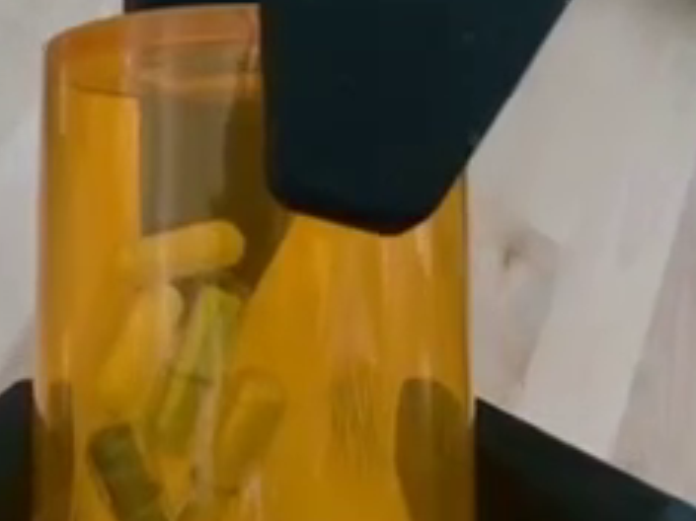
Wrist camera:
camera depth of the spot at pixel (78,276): 3.2 inches
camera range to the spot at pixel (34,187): 14.1 inches
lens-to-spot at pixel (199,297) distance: 3.1 inches
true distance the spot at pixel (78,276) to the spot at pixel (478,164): 15.2 inches
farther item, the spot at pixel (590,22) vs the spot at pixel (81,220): the spot at pixel (590,22)
